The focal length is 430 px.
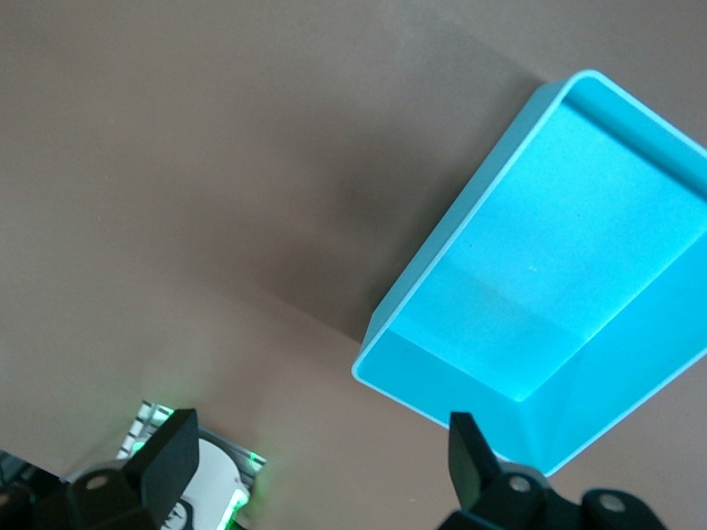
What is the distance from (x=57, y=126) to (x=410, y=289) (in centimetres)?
41.0

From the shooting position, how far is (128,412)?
619 millimetres

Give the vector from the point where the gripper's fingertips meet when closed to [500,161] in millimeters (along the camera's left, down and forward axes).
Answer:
(-127, -144, 178)

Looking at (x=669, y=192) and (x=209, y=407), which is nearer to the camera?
(x=669, y=192)

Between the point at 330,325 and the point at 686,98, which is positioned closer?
the point at 686,98

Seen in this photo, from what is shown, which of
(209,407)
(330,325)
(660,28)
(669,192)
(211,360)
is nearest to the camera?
(660,28)

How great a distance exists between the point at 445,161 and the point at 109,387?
0.548 metres

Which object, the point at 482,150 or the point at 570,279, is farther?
the point at 570,279

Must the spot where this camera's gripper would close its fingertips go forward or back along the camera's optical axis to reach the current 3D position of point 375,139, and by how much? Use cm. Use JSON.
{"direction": "forward", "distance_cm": 25.6}

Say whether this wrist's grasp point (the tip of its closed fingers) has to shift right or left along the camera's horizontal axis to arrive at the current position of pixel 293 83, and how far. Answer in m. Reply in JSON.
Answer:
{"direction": "left", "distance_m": 0.049}

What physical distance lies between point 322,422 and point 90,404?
0.347 metres

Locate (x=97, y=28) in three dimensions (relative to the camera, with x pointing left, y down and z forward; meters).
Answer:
(0.248, -0.229, 0.406)

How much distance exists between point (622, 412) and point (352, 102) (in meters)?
0.387

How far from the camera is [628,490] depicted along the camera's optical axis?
572mm

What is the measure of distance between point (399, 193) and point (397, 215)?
0.078 feet

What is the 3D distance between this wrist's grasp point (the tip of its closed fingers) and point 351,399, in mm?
412

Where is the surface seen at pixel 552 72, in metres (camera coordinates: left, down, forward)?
(-0.176, -0.174, 0.378)

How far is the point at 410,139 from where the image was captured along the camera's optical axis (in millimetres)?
416

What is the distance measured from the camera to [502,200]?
1.404 ft

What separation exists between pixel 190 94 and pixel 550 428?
1.683 feet

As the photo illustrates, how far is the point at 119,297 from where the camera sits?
53.5 centimetres

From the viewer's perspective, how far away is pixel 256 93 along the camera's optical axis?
0.414 m

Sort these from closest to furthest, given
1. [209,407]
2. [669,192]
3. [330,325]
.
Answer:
[669,192]
[330,325]
[209,407]

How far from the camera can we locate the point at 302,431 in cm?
59.4

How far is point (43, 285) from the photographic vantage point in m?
0.541

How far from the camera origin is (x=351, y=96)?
405mm

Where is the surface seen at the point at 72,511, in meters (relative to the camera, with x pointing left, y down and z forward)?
(0.065, 0.056, 0.097)
